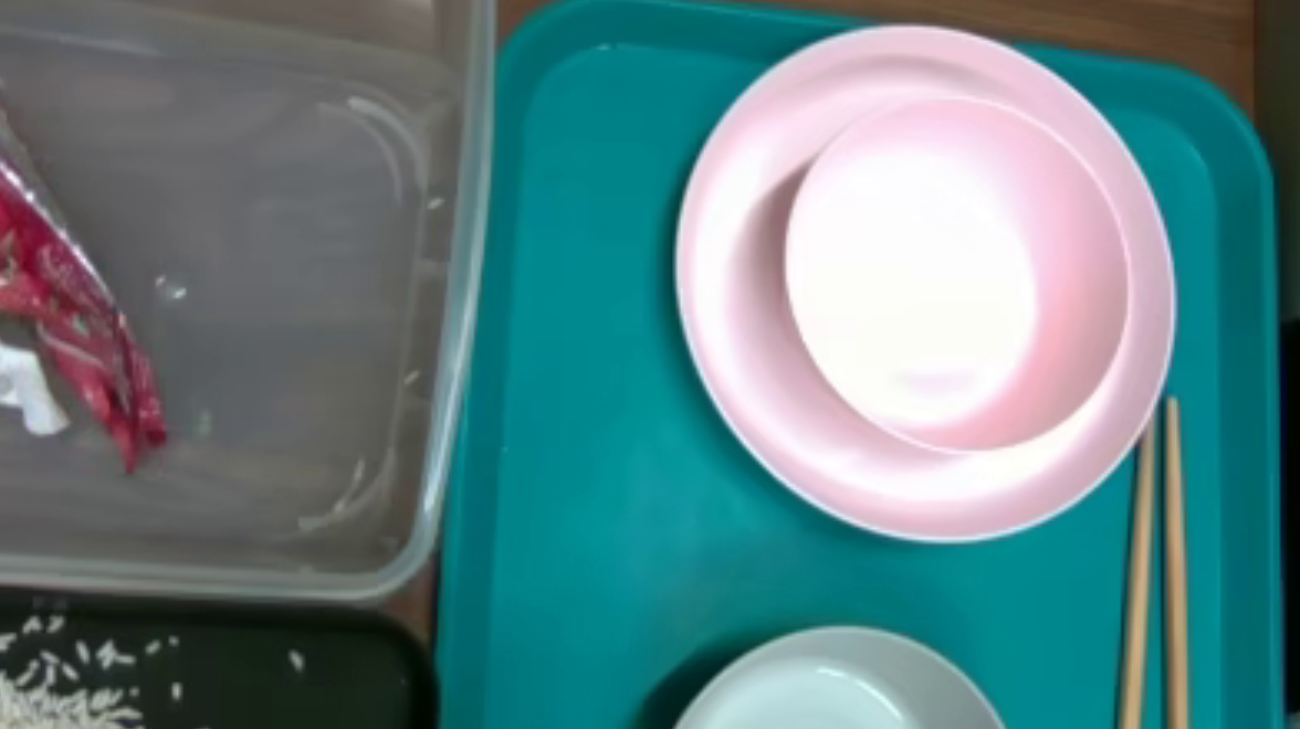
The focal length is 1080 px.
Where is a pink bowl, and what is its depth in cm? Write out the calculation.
Location: (956, 286)
Edges: (956, 101), (956, 448)
Apparent size = 448 − 101 = 347 px
Physical size ≈ 11.8 cm
Depth = focal length × physical size / apparent size = 1080 × 11.8 / 347 = 36.7 cm
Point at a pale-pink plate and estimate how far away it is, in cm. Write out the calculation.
Location: (920, 495)
Edges: (925, 28), (925, 538)
Apparent size = 538 − 28 = 510 px
Physical size ≈ 18.4 cm
Depth = focal length × physical size / apparent size = 1080 × 18.4 / 510 = 39.0 cm
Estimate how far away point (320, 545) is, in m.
0.349
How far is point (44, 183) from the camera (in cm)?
34.7
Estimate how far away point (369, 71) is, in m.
0.368
